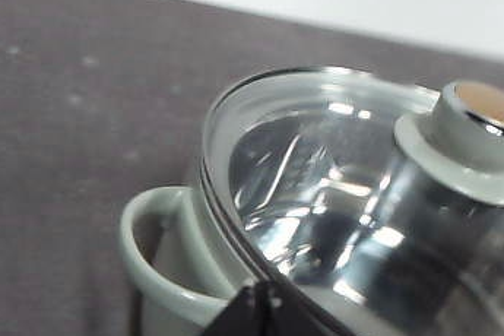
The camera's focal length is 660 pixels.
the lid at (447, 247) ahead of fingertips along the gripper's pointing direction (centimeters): 23.2
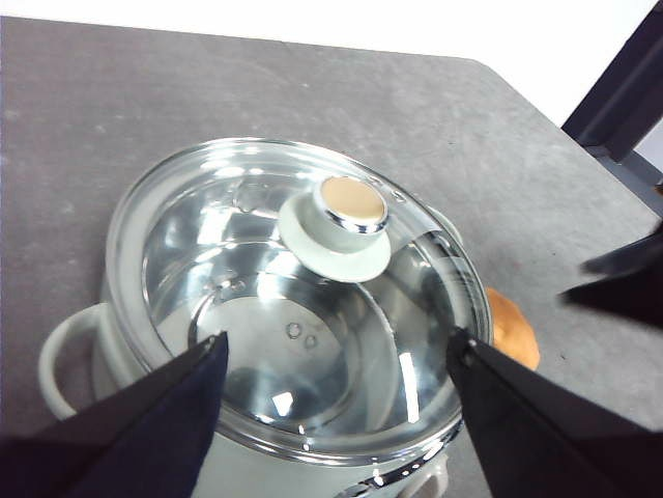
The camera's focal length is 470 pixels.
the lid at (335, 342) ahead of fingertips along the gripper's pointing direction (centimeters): 21.3
